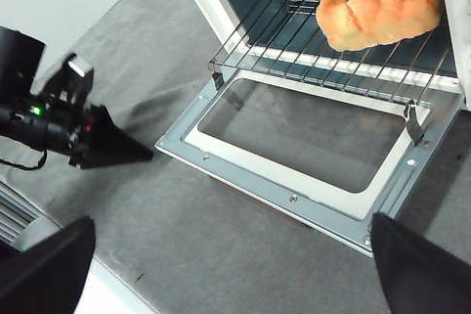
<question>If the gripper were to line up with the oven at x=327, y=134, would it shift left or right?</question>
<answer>Relative to the gripper, the oven at x=327, y=134 is on the right.</answer>
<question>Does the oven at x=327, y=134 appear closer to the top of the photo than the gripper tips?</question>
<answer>Yes.</answer>
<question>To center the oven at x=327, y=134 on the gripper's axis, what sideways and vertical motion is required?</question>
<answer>Aligning the claw with the oven at x=327, y=134 in gripper coordinates takes 10.2 centimeters to the right and 11.1 centimeters down.</answer>
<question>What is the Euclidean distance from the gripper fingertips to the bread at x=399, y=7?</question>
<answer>The bread at x=399, y=7 sits 30.5 centimeters from the gripper's fingertips.</answer>
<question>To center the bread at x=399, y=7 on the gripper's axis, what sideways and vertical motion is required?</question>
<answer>To line the gripper up with the bread at x=399, y=7 in its own frame, it should move 13.7 centimeters to the right and 2.9 centimeters up.</answer>
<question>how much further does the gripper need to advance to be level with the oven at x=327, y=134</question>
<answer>In the pointing direction, the distance still to close between the jaws and the oven at x=327, y=134 is 33.1 centimeters.</answer>
